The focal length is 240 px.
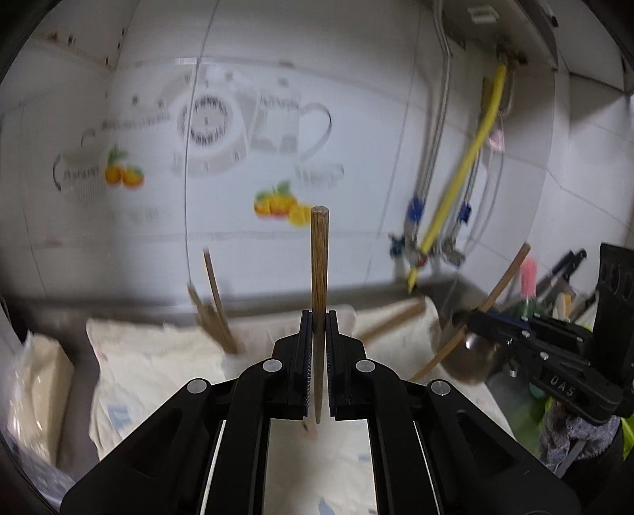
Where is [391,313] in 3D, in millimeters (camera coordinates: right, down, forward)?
(161, 128, 520)

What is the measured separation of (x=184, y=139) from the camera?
253 mm

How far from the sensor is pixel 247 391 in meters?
0.063

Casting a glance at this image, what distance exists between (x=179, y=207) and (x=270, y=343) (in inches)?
9.03

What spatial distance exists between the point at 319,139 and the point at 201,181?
0.577ft

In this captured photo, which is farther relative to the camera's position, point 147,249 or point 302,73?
point 147,249

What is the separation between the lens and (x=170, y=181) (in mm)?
270

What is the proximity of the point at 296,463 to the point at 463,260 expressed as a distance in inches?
19.58

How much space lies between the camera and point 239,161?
0.297m

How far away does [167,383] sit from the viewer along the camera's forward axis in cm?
30.6

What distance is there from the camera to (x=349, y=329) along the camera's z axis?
0.367m

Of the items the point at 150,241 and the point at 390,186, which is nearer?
the point at 150,241

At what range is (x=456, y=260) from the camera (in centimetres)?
47.2

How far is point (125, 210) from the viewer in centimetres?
25.7

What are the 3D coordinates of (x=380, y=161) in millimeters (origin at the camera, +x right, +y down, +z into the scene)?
(102, -158, 376)

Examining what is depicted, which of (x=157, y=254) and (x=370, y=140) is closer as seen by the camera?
(x=157, y=254)

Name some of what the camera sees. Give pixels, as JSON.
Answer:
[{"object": "brown wooden chopstick", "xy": [319, 269]}]

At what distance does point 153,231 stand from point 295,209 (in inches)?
8.55
